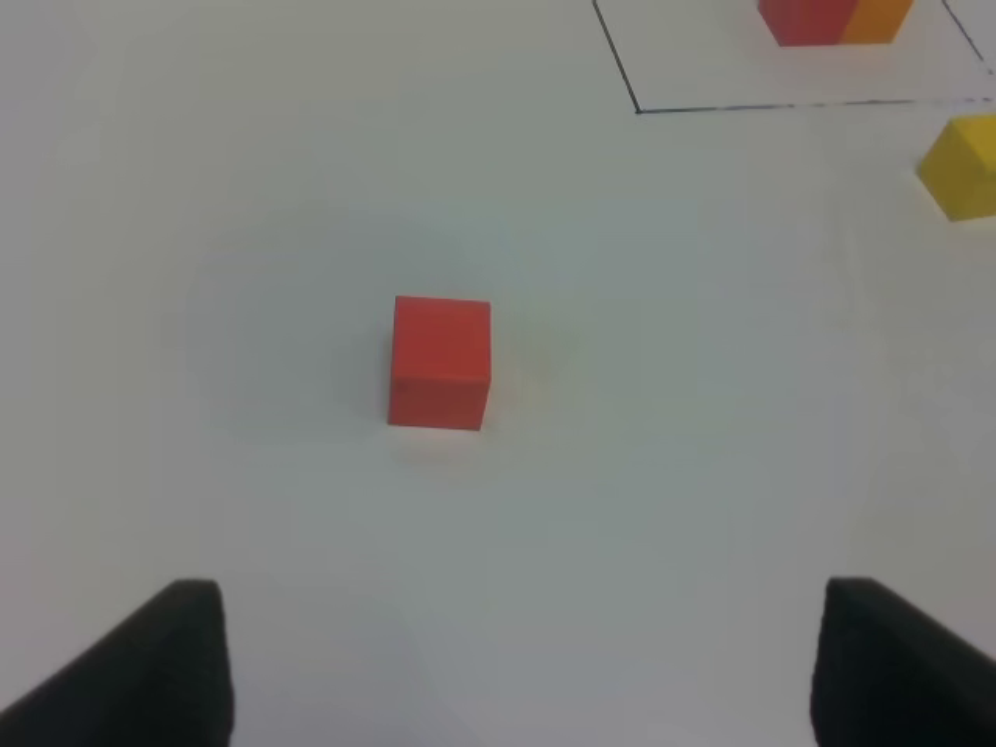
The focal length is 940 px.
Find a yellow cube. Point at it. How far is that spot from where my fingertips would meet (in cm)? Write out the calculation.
Where the fingertips would meet: at (532, 609), depth: about 12.4 cm
Yellow cube: at (962, 167), depth: about 51.3 cm
Forward = object depth - fingertip depth = 51.3 - 12.4 = 38.9 cm
Right of the fingertips: about 24.2 cm
Down from the fingertips: about -14.4 cm
Total distance = sqrt(forward^2 + right^2 + down^2) = sqrt(38.9^2 + 24.2^2 + (-14.4)^2) = 48.0 cm
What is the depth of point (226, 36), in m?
0.524
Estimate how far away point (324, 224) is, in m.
0.458
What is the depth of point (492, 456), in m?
0.399
